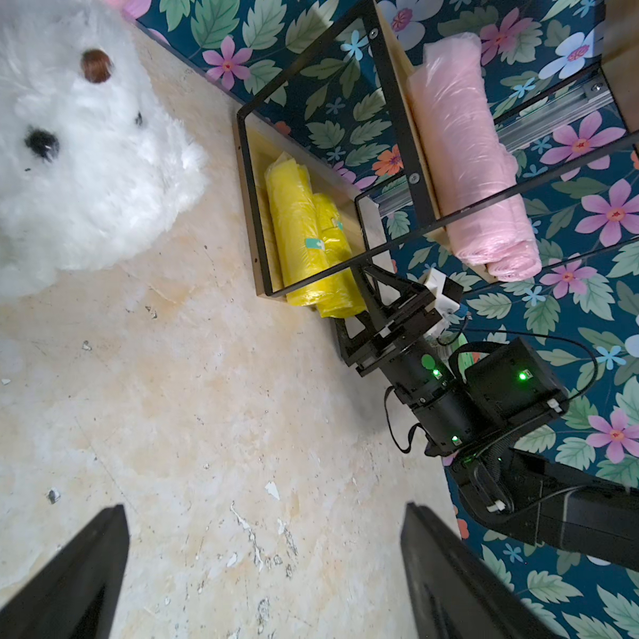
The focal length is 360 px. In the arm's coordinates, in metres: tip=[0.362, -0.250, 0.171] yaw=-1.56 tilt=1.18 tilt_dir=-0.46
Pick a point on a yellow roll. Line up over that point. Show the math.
Yellow roll: pixel (344, 302)
Going straight down, the gripper lands at: (49, 528)
Error right in the image: about 0.226 m
Error up in the image: about 0.208 m
Image right, in the arm's axes = (cos(yaw), sin(yaw)) = (cos(-1.56), sin(-1.56)) = (0.011, -1.000)
Image up, in the arm's axes = (-sin(yaw), cos(yaw)) = (1.000, 0.011)
Move = error right * image right + error up * image up = 0.226 * (0.011, -1.000) + 0.208 * (1.000, 0.011) = (0.210, -0.224) m
Target = tip + move = (0.362, -0.250) + (0.210, -0.224) = (0.572, -0.474) m
Length of the move = sqrt(0.210^2 + (-0.224)^2) = 0.307 m
Lined up before the move (within 0.02 m)? 0.307 >= 0.02, so no
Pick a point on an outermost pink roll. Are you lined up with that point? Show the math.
Outermost pink roll: pixel (472, 163)
Going straight down, the gripper lands at: (49, 528)
Error right in the image: about 0.151 m
Error up in the image: about 0.220 m
Image right, in the arm's axes = (cos(yaw), sin(yaw)) = (cos(-1.56), sin(-1.56)) = (0.011, -1.000)
Image up, in the arm's axes = (-sin(yaw), cos(yaw)) = (1.000, 0.011)
Move = error right * image right + error up * image up = 0.151 * (0.011, -1.000) + 0.220 * (1.000, 0.011) = (0.222, -0.149) m
Target = tip + move = (0.362, -0.250) + (0.222, -0.149) = (0.584, -0.399) m
Length of the move = sqrt(0.222^2 + (-0.149)^2) = 0.267 m
Lined up (within 0.02 m)? 0.267 >= 0.02, so no
